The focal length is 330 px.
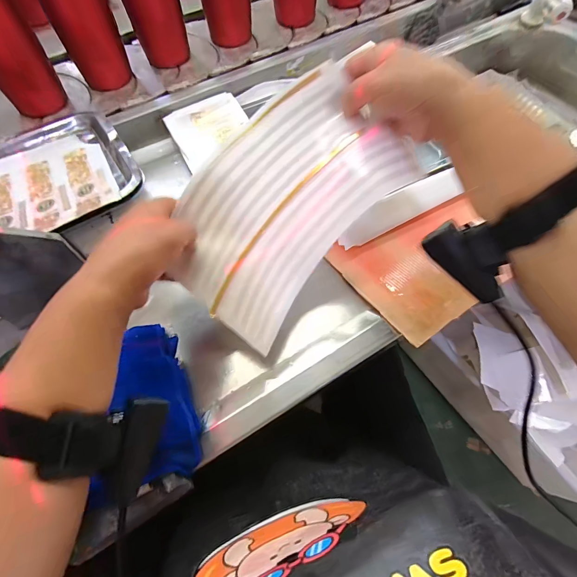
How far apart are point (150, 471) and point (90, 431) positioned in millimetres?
71

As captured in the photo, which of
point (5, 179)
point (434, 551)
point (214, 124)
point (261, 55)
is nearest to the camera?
point (434, 551)

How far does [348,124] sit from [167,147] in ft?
1.124

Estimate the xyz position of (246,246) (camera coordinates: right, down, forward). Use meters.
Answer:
(-0.043, -0.043, 0.346)

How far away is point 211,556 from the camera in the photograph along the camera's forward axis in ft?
0.776

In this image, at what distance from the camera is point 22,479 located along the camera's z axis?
17.5 cm

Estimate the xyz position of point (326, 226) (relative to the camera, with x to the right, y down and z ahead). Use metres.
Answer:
(0.040, -0.065, 0.349)

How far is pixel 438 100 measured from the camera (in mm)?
251

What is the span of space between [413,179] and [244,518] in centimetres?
33.5

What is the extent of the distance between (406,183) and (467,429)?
2.906 feet

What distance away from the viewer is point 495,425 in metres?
0.879

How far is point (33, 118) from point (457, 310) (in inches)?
25.92

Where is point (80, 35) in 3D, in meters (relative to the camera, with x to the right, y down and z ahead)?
(-0.294, -0.357, 0.472)

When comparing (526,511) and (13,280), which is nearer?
(13,280)

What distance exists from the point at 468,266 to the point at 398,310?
0.106 meters

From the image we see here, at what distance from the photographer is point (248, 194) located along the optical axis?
1.152 ft

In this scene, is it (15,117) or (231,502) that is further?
(15,117)

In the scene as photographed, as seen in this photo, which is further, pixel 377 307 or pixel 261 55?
pixel 261 55

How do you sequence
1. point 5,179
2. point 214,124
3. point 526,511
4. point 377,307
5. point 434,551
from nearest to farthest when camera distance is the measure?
point 434,551
point 377,307
point 5,179
point 214,124
point 526,511

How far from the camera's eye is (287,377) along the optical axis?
1.111 feet

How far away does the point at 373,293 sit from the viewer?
372 mm

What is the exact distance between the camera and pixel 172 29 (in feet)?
1.772

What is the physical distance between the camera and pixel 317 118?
338 millimetres
